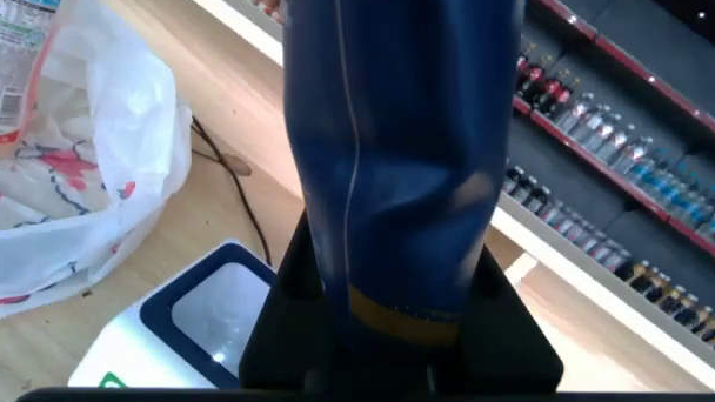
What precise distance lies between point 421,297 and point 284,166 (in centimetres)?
48.2

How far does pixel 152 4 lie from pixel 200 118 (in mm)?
156

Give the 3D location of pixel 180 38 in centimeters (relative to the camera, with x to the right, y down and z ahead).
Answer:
(-23.6, -21.7, 49.7)

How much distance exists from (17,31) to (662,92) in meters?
2.78

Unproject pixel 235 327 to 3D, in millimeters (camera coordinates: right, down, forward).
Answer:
(-73, 75, 226)

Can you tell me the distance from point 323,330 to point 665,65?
115.43 inches

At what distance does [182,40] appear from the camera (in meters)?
0.50

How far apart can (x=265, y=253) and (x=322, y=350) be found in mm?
345

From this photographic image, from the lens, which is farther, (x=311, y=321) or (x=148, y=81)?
(x=148, y=81)

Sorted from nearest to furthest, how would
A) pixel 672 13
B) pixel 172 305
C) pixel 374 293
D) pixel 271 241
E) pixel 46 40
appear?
pixel 374 293, pixel 172 305, pixel 46 40, pixel 271 241, pixel 672 13

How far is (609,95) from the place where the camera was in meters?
2.26

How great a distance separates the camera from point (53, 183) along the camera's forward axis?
298mm

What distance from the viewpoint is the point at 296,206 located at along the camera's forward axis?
0.52 meters

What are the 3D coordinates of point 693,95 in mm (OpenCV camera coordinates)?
(1957, -616, 2243)

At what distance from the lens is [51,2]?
239 millimetres

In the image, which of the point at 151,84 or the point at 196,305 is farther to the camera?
the point at 151,84

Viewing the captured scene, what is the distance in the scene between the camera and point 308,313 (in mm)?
75

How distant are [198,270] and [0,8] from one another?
0.657ft

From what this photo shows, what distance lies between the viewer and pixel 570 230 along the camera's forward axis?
1.53m

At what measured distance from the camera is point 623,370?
49.2cm

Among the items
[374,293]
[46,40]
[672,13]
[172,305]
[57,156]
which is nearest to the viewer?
[374,293]

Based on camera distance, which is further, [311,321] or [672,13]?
[672,13]

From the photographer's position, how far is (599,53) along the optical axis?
2.21 m
